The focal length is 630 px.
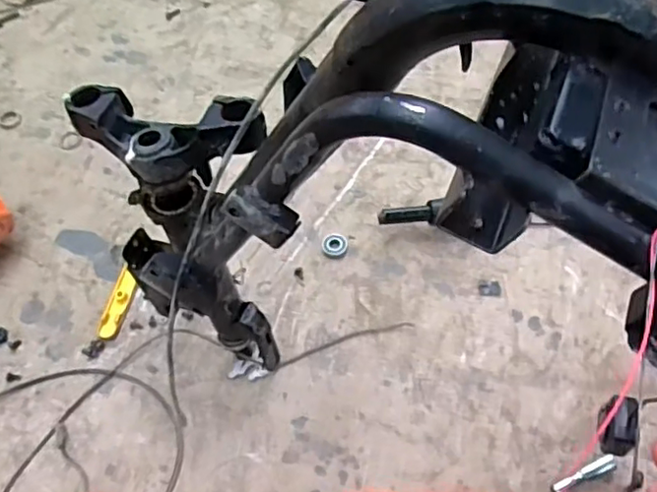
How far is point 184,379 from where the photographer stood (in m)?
0.761

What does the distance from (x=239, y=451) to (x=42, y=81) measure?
2.244 feet

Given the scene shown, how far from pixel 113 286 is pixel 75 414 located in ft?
0.553

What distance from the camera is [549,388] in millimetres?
759

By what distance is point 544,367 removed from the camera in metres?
0.771

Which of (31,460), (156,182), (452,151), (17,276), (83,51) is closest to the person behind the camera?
(452,151)

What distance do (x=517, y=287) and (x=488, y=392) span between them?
5.93 inches

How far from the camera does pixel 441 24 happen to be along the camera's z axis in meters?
0.299

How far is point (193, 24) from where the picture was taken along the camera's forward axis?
109.2 cm

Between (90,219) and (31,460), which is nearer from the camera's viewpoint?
(31,460)

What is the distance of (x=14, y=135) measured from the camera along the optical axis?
964mm

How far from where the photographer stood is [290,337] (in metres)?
0.792

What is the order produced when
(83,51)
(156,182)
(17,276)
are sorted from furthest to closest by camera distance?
(83,51)
(17,276)
(156,182)

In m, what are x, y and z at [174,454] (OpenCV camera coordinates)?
(-0.177, 0.240, 0.722)

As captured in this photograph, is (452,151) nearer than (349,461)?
Yes

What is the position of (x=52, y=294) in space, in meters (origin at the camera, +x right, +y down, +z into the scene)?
(-0.362, 0.064, 0.824)

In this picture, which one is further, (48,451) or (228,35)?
(228,35)

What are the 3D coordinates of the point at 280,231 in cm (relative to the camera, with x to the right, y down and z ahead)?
(-2.5, -0.7, 32.2)

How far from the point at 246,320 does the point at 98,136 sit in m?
0.264

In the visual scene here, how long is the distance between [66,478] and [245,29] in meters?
0.764

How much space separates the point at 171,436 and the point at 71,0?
803 millimetres

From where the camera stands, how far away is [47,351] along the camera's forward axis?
0.782 meters

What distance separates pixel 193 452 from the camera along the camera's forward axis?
2.375 ft
